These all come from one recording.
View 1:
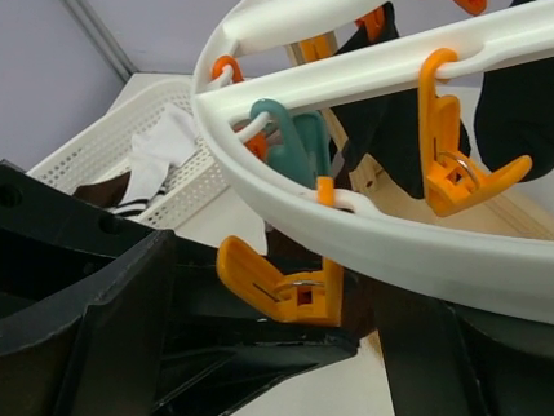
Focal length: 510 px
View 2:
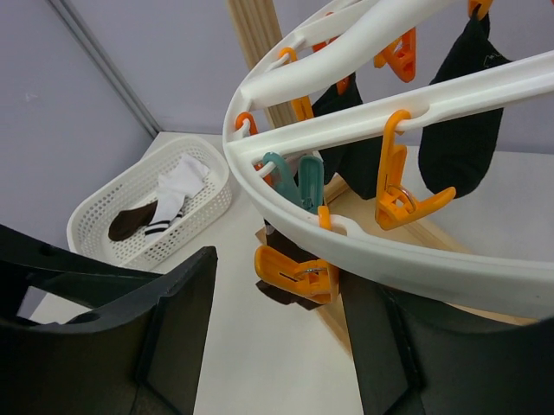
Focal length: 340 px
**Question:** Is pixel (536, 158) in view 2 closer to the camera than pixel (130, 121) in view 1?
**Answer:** yep

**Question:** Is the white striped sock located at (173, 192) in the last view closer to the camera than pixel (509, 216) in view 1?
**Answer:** nope

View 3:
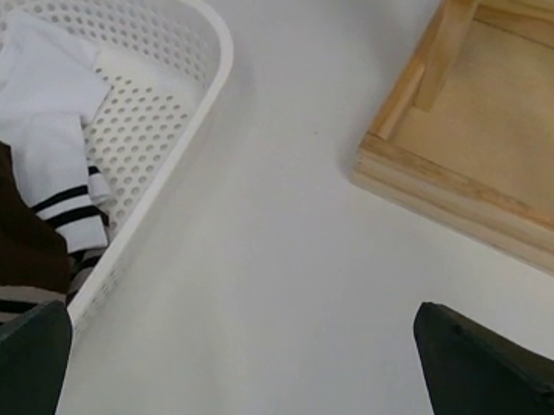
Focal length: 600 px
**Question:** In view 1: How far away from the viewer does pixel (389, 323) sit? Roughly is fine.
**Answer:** about 126mm

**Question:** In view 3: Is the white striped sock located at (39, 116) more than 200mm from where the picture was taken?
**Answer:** yep

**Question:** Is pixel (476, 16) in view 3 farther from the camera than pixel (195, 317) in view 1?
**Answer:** yep

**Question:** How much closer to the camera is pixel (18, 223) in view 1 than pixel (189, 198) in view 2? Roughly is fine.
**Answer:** 626mm

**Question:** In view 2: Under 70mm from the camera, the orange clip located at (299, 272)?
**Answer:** nope

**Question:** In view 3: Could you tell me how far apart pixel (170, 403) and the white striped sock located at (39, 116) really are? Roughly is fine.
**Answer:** about 259mm

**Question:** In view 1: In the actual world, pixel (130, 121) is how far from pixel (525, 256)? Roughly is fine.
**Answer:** about 816mm

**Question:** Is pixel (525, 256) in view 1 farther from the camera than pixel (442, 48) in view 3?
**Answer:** nope

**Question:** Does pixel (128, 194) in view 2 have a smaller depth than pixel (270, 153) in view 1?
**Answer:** nope

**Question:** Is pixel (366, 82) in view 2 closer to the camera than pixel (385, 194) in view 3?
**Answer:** nope

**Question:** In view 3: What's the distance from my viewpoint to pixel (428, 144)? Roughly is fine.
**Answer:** about 515mm

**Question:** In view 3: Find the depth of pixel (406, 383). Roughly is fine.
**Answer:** about 419mm

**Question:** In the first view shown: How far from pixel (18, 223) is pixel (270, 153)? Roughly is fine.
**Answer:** about 81mm

